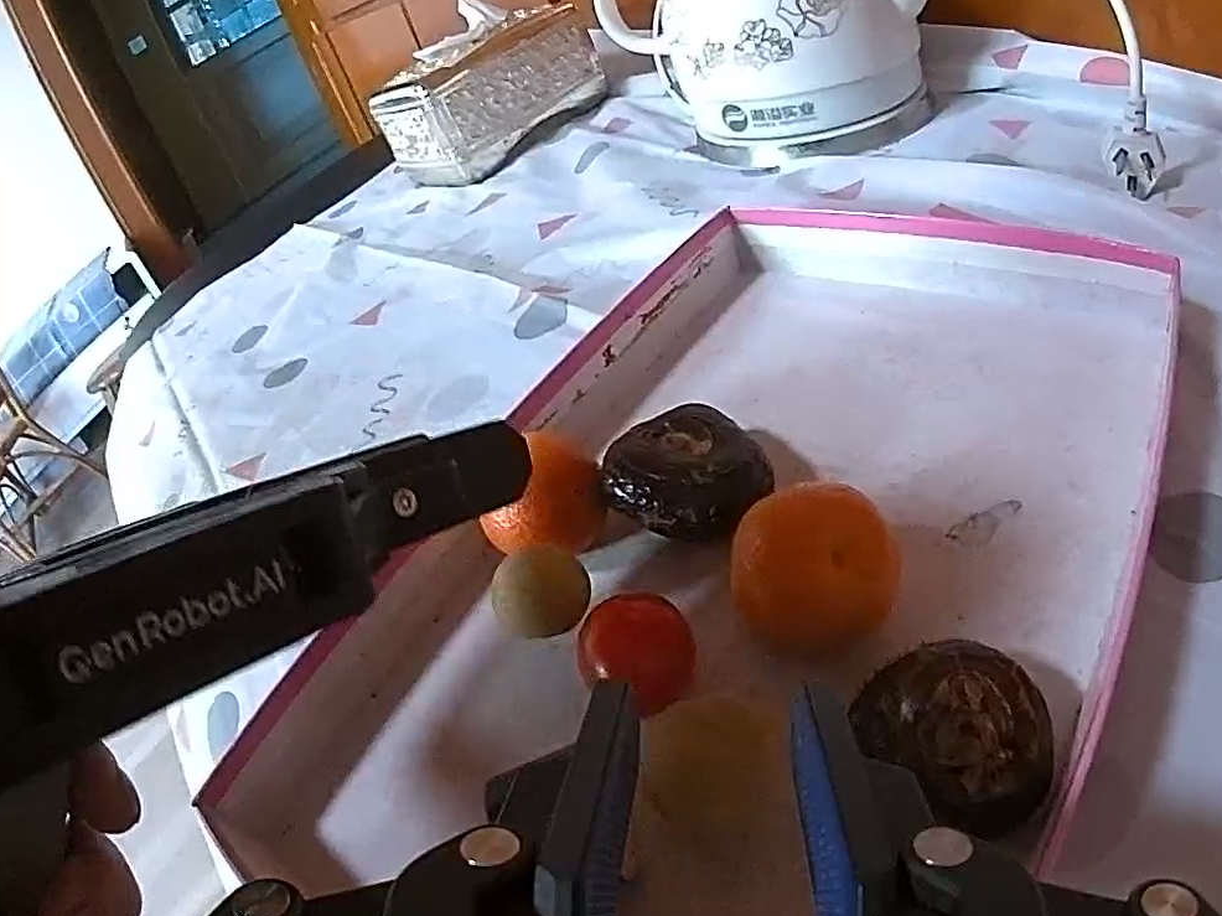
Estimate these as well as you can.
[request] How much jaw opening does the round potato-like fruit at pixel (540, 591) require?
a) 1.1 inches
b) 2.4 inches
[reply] a
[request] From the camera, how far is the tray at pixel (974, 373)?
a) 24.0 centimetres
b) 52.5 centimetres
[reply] a
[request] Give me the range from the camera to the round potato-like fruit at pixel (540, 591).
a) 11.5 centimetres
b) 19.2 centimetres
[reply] b
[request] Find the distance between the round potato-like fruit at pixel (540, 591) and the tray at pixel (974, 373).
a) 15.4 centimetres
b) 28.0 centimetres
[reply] a
